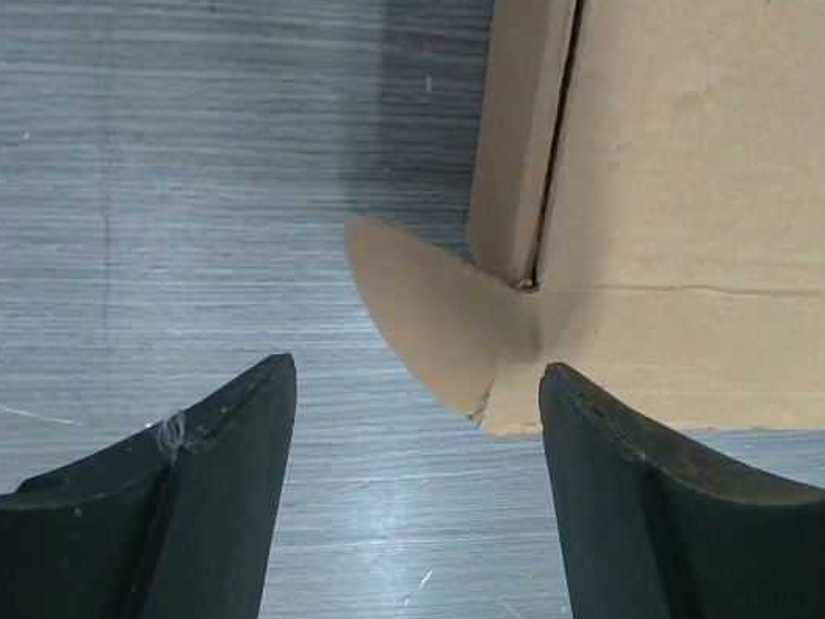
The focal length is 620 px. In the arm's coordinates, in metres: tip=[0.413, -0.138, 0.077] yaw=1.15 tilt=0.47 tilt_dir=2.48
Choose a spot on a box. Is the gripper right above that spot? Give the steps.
Box: pixel (695, 212)
Going straight down, the gripper lands at: (403, 329)
Error right in the picture ≈ 0.066 m
Error up in the picture ≈ 0.037 m
Picture right, in the arm's axes = (cos(yaw), sin(yaw)) = (cos(1.15), sin(1.15)) = (0.408, 0.913)
Picture up, in the arm's axes = (-sin(yaw), cos(yaw)) = (-0.913, 0.408)
Move = error right * picture right + error up * picture up = 0.066 * (0.408, 0.913) + 0.037 * (-0.913, 0.408) = (-0.007, 0.075) m
Goal = tip + move = (0.413, -0.138) + (-0.007, 0.075) = (0.406, -0.063) m
Distance to move = sqrt((-0.007)^2 + 0.075^2) = 0.075 m
Lined up (within 0.02 m)? 0.075 >= 0.02, so no
